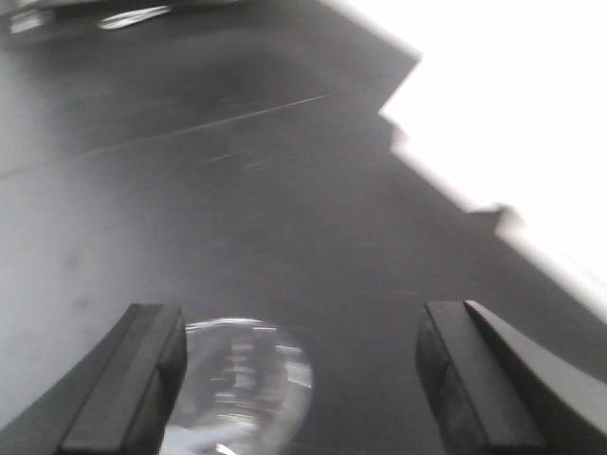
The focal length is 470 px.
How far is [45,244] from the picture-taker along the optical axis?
0.42m

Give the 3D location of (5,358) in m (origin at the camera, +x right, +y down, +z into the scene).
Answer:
(-0.218, 0.106, 0.345)

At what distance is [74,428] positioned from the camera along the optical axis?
70mm

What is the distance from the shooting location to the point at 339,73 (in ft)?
2.33

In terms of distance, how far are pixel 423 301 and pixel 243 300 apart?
156 mm

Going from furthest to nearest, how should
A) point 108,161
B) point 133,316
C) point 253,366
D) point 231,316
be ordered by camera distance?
point 108,161, point 231,316, point 253,366, point 133,316

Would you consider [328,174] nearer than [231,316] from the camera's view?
No

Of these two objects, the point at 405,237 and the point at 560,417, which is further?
the point at 405,237

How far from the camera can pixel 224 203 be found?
18.99 inches

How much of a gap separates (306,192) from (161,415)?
16.50 inches

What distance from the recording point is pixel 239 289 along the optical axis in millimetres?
404

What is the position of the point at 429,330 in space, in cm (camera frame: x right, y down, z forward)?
(2.7, 2.5, 10.2)

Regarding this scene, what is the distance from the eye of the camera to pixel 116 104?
1.982 feet

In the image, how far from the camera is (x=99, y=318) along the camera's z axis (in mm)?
374

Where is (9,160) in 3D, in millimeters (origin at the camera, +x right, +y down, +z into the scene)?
(-316, -58, 507)

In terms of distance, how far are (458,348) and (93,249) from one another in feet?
1.31

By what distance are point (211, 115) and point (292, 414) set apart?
1.307 ft

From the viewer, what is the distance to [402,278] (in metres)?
0.43

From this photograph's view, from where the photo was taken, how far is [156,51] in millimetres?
720

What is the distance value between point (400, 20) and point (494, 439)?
79.6 cm

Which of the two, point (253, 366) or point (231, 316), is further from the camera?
point (231, 316)

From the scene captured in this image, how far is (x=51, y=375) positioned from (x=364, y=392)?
0.23m

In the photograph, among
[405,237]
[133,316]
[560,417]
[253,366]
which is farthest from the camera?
[405,237]
